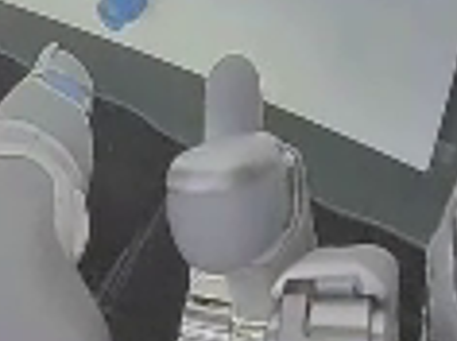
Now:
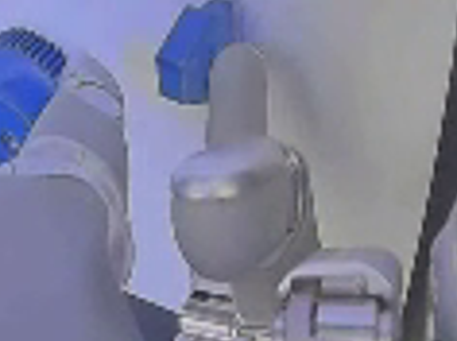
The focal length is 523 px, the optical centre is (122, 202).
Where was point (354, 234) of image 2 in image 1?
[415, 24]
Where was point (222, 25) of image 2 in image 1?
out of view
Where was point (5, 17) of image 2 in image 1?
out of view
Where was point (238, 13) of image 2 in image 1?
out of view
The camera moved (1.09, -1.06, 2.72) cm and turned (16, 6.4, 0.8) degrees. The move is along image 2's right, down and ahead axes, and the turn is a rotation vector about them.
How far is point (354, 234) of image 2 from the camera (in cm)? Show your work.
Same point in image 1: (415, 24)
Lens distortion: too large to triangulate
Depth by eye ≈ 14.9 cm
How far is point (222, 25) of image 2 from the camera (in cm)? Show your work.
Same point in image 1: out of view, so can't triangulate
Depth by eye ≈ 12.9 cm
